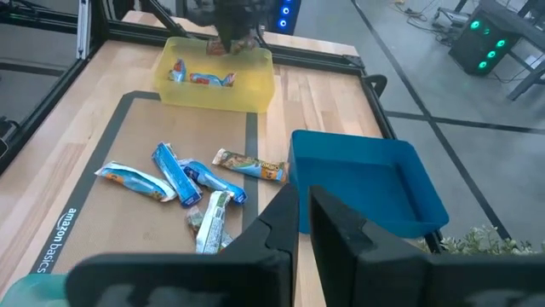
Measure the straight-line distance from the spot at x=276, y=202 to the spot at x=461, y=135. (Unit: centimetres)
265.9 cm
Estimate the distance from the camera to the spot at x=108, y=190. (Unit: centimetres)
44.3 cm
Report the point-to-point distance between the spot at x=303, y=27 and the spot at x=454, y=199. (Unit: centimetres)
223.1 cm
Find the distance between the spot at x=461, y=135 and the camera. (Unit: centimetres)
223.4 cm
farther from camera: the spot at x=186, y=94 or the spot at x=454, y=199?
the spot at x=454, y=199
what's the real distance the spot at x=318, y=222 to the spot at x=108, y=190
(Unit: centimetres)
45.4 cm
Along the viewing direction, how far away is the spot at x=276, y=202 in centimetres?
8.6 cm
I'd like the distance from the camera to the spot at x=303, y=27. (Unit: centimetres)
299.8 cm
